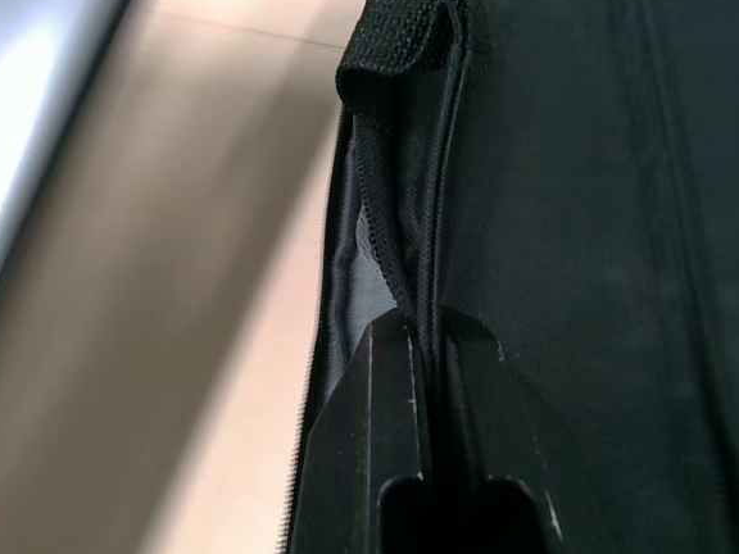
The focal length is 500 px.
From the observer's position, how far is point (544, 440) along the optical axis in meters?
0.06

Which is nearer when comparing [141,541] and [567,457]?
[567,457]

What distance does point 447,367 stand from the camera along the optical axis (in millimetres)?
74

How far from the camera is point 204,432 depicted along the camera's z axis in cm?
16.8

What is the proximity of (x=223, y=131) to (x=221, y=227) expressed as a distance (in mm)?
48

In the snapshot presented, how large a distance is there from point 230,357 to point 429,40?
12.7 cm

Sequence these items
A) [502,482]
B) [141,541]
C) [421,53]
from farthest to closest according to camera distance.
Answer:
[141,541], [421,53], [502,482]

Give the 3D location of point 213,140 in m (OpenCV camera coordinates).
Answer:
(-0.068, -0.059, 0.217)

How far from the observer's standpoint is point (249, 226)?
199 millimetres

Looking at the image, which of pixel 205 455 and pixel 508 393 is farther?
pixel 205 455

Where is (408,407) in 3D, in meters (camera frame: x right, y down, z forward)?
(0.005, 0.017, 0.066)

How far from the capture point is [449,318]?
81 mm

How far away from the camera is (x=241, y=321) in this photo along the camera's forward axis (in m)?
0.18

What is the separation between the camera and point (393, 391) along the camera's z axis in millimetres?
68

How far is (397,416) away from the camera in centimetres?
6.5

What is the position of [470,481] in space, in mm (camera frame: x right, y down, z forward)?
(12, 25, 60)

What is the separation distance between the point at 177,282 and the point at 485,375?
15.0 cm

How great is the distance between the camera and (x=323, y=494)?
0.188 feet

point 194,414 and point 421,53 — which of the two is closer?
point 421,53

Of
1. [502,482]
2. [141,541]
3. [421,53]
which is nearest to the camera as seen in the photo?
[502,482]

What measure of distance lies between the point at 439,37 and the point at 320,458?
7.5 centimetres

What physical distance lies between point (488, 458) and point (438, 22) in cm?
7.5

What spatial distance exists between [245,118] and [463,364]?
0.607 feet
